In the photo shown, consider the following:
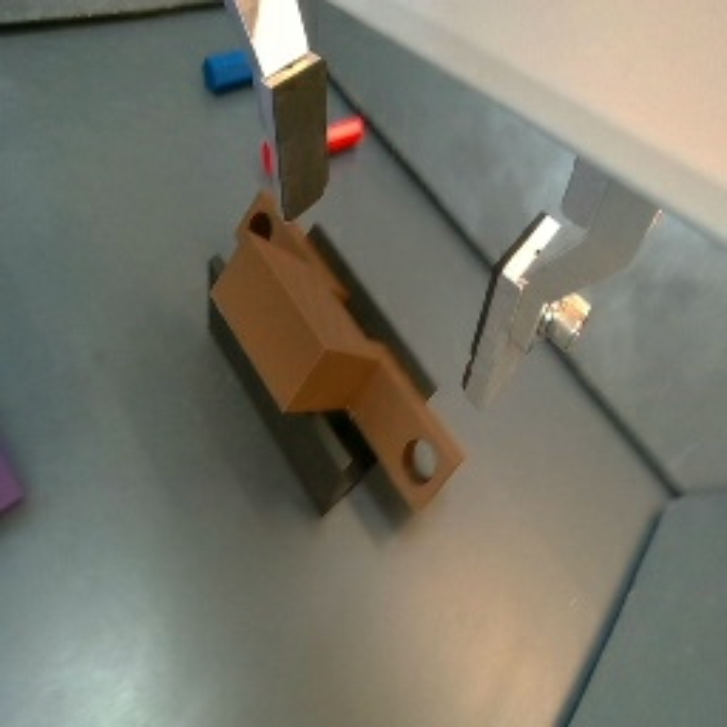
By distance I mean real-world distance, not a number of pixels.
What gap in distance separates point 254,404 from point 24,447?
4.70 inches

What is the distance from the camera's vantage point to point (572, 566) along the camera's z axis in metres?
0.29

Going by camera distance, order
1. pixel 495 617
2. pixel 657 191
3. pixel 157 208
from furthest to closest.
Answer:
pixel 157 208, pixel 495 617, pixel 657 191

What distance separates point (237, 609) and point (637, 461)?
1.011ft

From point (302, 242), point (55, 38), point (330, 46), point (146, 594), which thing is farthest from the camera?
point (330, 46)

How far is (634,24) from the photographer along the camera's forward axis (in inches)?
2.15

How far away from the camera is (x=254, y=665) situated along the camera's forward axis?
213mm

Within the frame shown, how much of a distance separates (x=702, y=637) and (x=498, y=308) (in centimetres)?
24.6

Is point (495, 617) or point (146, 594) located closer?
point (146, 594)

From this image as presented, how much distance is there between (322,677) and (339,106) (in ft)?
1.28

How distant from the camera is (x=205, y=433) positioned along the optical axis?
258 millimetres

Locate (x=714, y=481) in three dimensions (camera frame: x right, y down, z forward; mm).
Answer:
(268, 64, 328)

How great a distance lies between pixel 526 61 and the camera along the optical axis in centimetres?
6.5

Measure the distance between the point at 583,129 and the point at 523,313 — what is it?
0.158 feet

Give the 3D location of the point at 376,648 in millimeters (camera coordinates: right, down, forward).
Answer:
(11, 111, 232)

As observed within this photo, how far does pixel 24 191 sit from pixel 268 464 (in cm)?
22.1

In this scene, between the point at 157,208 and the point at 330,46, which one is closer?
the point at 157,208

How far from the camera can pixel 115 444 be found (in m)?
0.24

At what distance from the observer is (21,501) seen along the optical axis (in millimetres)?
216

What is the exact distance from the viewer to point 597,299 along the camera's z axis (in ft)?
1.19

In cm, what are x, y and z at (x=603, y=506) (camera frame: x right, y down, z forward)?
(17.8, 7.5, 31.5)

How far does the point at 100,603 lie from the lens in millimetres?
207

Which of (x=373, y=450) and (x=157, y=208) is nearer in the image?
(x=373, y=450)
